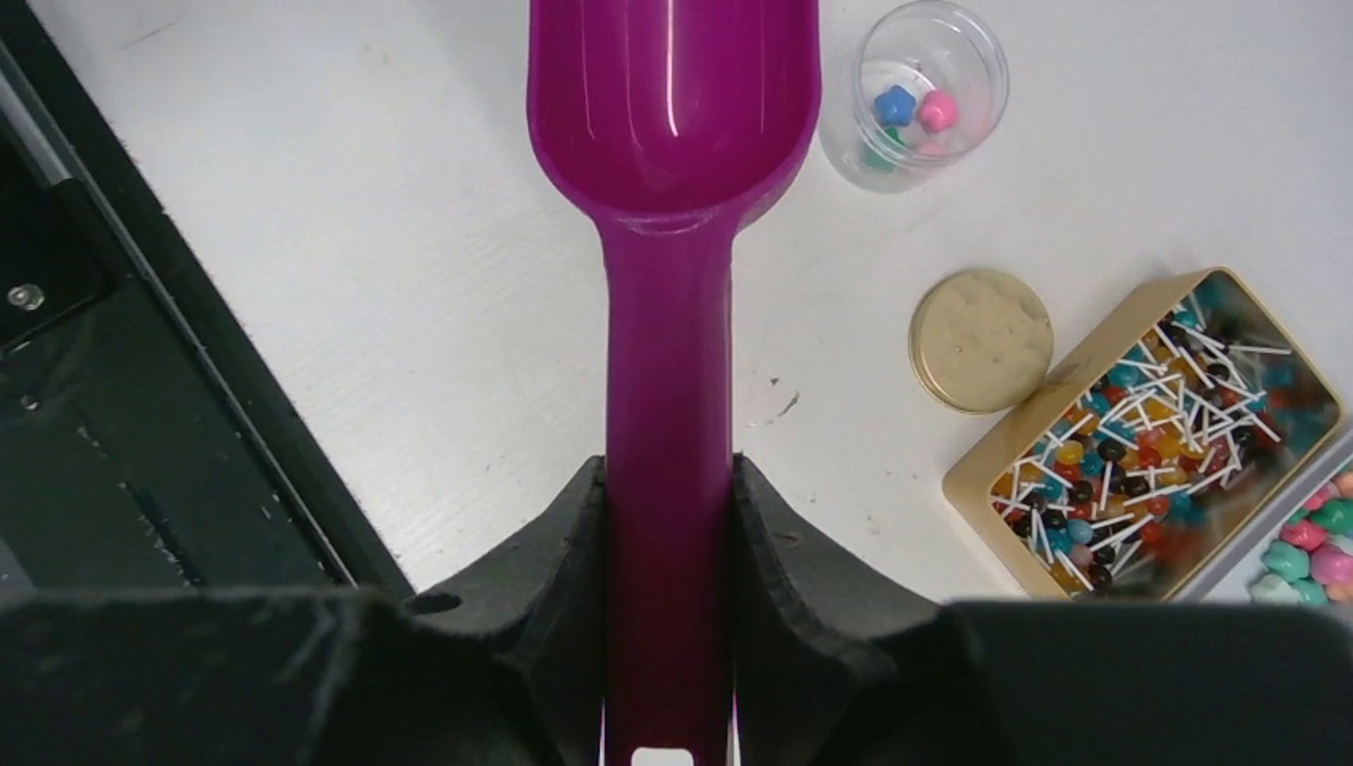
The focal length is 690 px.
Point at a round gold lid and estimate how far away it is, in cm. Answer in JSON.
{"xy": [978, 323], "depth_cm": 39.7}
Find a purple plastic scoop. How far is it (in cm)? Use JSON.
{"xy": [674, 88], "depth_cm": 12.2}
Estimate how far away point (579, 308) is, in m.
0.39
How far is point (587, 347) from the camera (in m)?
0.39
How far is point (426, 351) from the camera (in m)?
0.38
